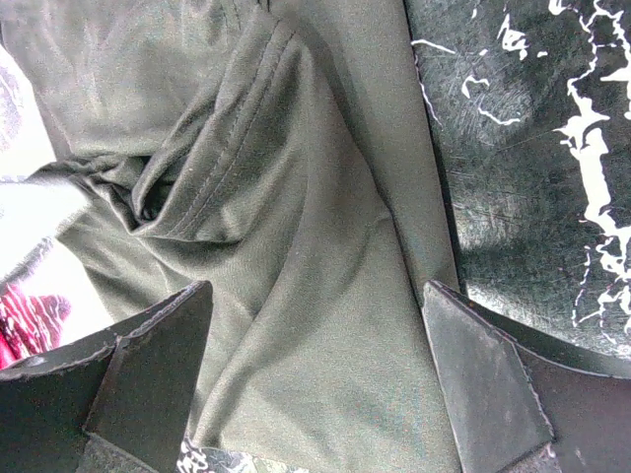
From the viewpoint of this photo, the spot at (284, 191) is 17 cm away.
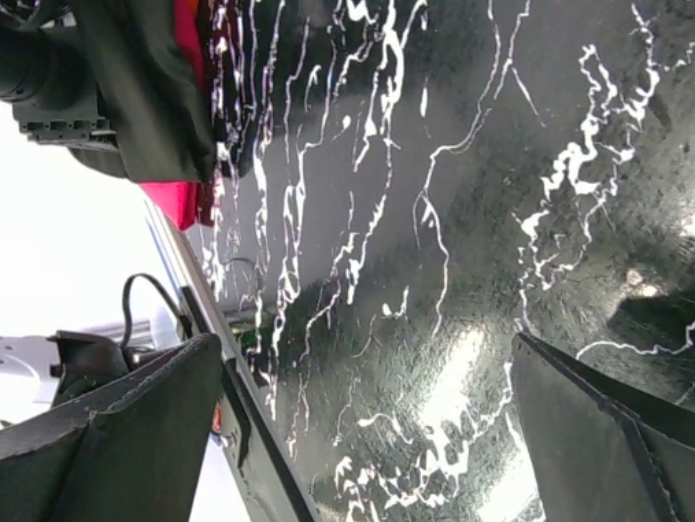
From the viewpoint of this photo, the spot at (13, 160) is 64 cm away.
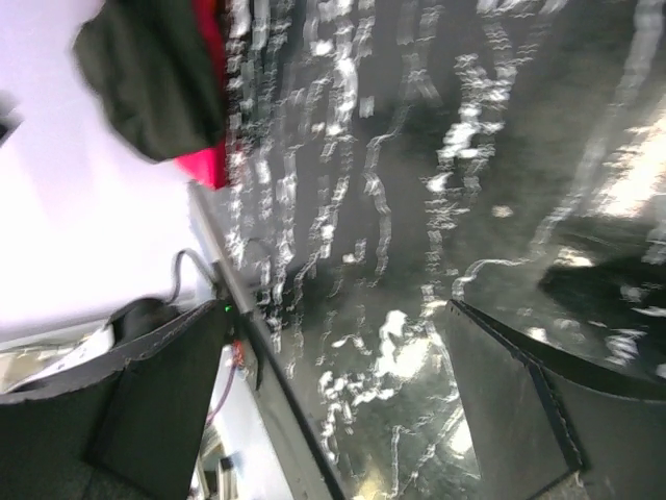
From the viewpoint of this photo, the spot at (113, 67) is 47 cm away.
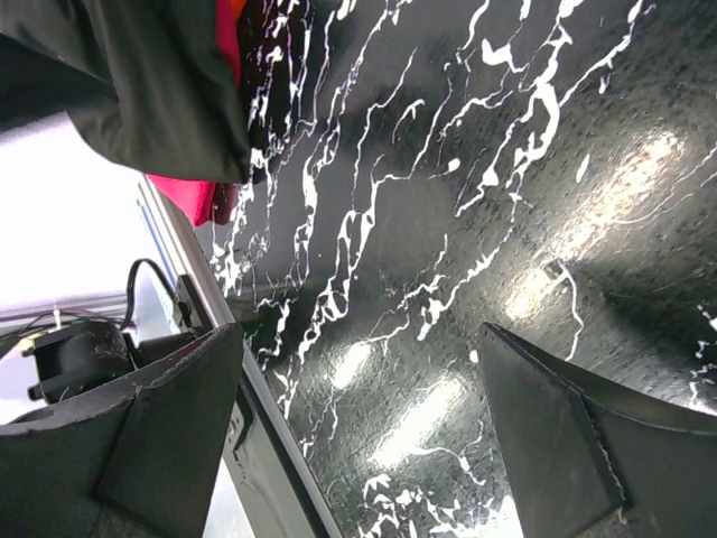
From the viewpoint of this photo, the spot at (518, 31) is 17 cm away.
